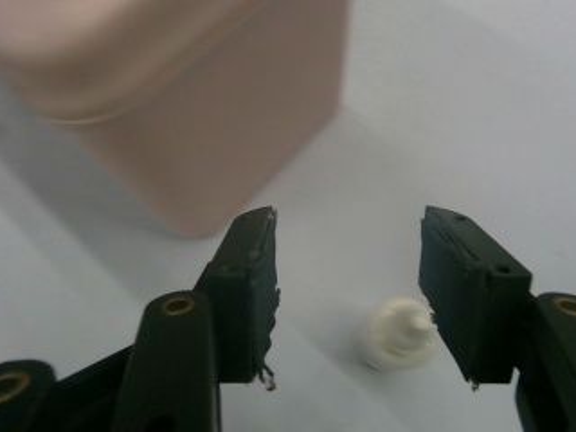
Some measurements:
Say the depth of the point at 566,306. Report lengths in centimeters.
It's roughly 6.6 cm from the lens.
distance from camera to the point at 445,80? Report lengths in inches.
Looks like 10.8 in.
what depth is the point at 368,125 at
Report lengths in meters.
Estimated at 0.265 m.
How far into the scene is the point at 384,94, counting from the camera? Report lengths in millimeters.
274 mm, roughly.
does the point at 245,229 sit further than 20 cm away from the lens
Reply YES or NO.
NO
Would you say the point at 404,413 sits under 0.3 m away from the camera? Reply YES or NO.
YES
